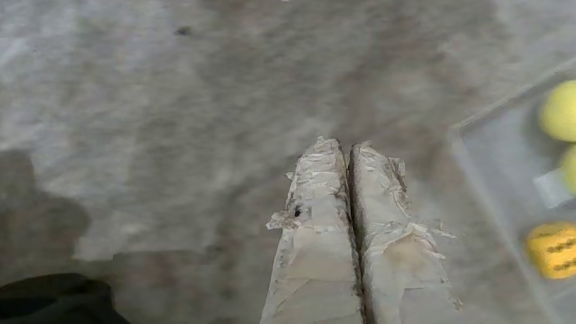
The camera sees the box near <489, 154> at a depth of 52 cm.
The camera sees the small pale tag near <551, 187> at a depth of 52 cm.
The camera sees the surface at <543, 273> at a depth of 49 cm.
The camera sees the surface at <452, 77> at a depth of 52 cm.
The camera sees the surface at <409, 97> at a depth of 53 cm.
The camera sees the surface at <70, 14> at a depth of 57 cm.
